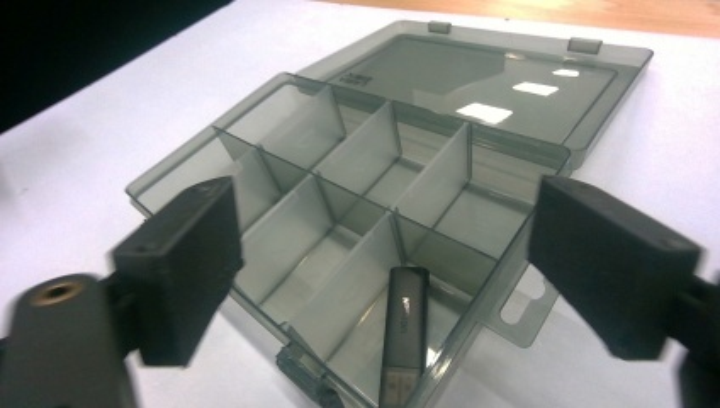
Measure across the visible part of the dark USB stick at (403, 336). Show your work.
Actual size ≈ 1.6 cm
Edges: (384, 335), (424, 339)
Size in the image = √((424 − 384)² + (339 − 335)²) = 40 px
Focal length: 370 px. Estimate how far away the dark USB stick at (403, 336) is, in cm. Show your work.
Depth = focal length × actual size ÷ size in the image = 370 × 1.6 ÷ 40 = 14.8 cm
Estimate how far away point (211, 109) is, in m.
0.34
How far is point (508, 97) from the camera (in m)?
0.25
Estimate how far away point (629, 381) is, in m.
0.13
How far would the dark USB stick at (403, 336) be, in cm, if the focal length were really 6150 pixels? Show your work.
Depth = focal length × actual size ÷ size in the image = 6150 × 1.6 ÷ 40 = 246.0 cm
